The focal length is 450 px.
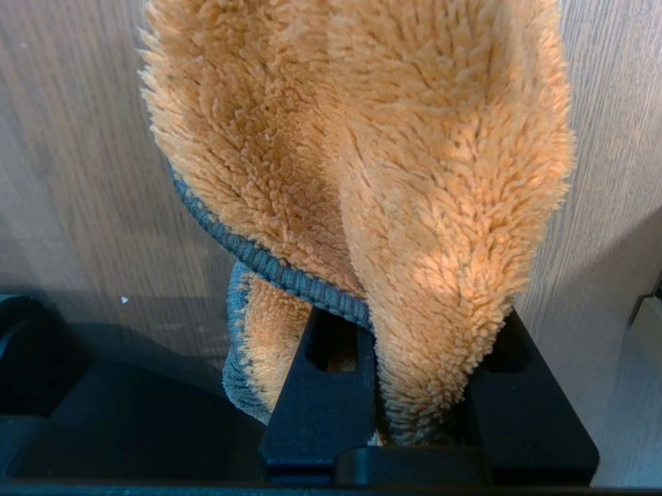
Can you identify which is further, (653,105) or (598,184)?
(598,184)

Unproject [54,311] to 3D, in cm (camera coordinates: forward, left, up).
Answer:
(49.9, 29.8, -6.9)

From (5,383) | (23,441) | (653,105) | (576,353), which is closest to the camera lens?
(23,441)

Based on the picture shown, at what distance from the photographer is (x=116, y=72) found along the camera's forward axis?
1.192ft

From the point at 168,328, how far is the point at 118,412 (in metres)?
0.107

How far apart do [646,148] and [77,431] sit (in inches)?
21.55

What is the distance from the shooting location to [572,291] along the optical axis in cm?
49.0

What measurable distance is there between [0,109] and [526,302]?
0.539 m

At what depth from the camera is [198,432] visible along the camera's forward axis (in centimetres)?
47.5

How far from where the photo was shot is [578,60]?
0.354m

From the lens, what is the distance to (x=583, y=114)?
378 mm

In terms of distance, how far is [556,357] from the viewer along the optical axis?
549mm

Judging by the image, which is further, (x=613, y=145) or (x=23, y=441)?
(x=613, y=145)

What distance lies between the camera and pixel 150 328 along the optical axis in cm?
51.3

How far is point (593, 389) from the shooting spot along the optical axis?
586mm

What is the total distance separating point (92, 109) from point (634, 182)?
0.500 m

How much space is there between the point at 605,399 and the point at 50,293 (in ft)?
2.336

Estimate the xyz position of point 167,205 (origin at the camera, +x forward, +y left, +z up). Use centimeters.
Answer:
(42.8, 15.3, 4.0)

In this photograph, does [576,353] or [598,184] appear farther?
[576,353]

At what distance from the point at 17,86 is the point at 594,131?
0.493 meters

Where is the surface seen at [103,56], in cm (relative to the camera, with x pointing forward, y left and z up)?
(35.7, 17.7, 14.9)

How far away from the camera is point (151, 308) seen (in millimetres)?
497

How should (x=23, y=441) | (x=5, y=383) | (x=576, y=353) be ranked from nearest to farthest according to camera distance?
(x=23, y=441)
(x=5, y=383)
(x=576, y=353)
